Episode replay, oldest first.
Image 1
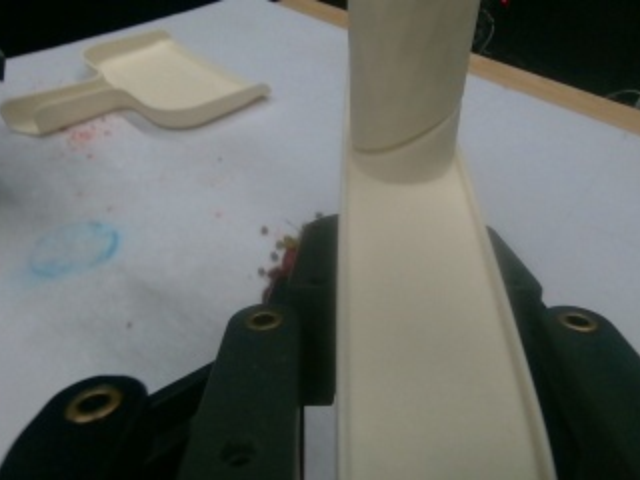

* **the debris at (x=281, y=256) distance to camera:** 266 mm
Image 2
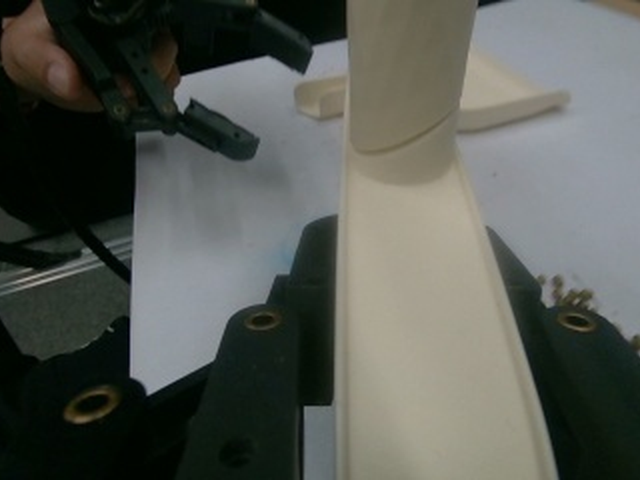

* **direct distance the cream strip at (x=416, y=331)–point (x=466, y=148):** 244 mm
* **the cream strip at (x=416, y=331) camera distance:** 73 mm
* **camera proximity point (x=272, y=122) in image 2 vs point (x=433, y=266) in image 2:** Point (x=433, y=266) in image 2
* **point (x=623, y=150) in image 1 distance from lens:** 343 mm
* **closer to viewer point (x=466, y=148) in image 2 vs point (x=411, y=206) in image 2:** Point (x=411, y=206) in image 2
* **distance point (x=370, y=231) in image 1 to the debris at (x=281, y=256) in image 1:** 181 mm
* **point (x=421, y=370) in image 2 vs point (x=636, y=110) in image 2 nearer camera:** Point (x=421, y=370) in image 2
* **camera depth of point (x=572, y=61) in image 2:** 363 mm
